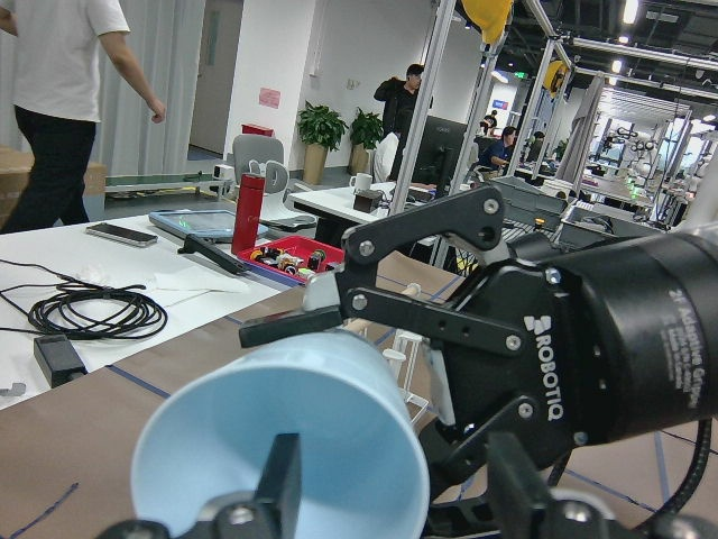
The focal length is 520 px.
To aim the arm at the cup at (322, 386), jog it 0.027 meters left and 0.012 meters up.
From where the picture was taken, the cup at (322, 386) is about 0.192 meters away.
